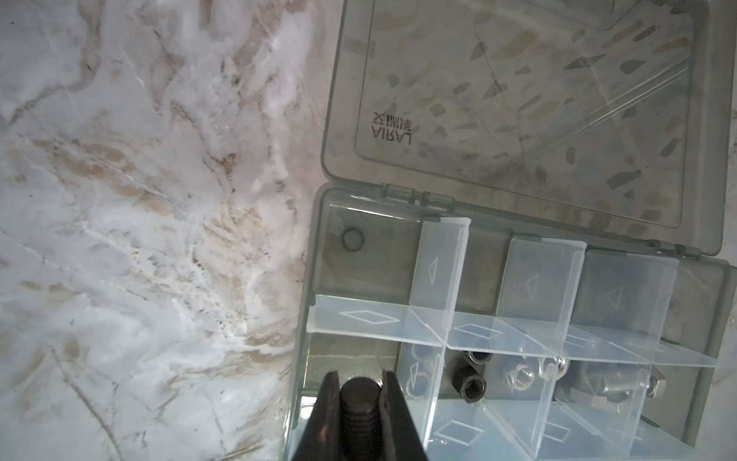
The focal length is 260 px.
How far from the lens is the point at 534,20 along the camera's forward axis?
18.8 centimetres

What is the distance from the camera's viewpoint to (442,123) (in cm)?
18.3

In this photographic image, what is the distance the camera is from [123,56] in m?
0.147

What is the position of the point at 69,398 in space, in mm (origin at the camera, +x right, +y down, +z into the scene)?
(-181, 90, 159)

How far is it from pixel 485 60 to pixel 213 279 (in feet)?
0.763

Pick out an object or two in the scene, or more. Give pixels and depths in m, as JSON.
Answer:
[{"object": "black bolt", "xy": [359, 393], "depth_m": 0.081}]

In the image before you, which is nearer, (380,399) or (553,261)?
(380,399)

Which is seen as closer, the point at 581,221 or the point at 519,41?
the point at 519,41

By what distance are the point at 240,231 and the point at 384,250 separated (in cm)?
9.6

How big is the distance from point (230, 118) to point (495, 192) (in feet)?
0.619

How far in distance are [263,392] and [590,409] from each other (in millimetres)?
240

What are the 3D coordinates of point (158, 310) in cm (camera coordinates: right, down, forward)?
(-12.9, 4.1, 16.3)

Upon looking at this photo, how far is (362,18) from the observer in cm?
16.7

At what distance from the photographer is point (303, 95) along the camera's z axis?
0.544ft

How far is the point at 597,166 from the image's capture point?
21.0 centimetres

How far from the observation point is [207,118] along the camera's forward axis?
0.516 feet

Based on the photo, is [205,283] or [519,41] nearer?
[205,283]

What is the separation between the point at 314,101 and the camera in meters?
0.167
